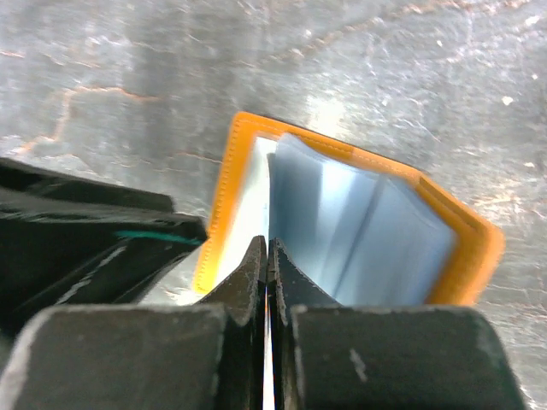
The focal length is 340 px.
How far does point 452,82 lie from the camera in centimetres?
13.2

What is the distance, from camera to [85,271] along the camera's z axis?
0.404 ft

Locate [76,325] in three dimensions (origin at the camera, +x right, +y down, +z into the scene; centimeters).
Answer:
(-2.0, 1.2, 3.3)

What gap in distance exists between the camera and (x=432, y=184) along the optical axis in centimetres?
14.1

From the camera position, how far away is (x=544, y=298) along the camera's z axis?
0.134 m

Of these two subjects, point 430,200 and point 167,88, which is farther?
point 167,88

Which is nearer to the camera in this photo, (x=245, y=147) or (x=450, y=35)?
(x=450, y=35)

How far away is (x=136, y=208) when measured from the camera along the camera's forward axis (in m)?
0.167

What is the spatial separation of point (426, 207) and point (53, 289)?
14.5 cm

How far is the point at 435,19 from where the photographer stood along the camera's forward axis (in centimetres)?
13.0

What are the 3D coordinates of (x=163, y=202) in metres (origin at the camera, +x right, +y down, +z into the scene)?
(-0.058, -0.002, 0.178)

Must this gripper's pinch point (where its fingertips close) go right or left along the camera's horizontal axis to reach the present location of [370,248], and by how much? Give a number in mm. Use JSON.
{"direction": "right", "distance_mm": 47}

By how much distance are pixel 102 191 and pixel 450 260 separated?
6.12 inches

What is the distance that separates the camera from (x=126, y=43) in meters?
0.193

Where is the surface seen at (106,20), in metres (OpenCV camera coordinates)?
(-0.098, -0.110, 0.196)

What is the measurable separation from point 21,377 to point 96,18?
227mm

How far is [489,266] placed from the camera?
0.136 metres

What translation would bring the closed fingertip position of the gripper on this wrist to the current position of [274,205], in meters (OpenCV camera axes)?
(0.003, -0.018, 0.017)

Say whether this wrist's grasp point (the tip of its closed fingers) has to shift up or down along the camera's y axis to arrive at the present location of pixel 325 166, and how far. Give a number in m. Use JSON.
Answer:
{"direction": "up", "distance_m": 0.036}

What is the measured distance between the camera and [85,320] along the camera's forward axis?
34 millimetres

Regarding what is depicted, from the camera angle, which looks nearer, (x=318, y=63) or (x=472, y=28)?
(x=472, y=28)

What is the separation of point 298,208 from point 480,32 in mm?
101

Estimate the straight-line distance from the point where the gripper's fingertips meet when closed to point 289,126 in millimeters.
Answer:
59

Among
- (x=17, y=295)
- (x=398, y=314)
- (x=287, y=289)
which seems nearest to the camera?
(x=398, y=314)

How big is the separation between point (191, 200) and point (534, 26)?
0.564 feet

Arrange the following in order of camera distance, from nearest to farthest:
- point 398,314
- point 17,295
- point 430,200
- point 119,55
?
1. point 398,314
2. point 17,295
3. point 430,200
4. point 119,55

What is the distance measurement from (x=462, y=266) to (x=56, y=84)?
0.858 ft
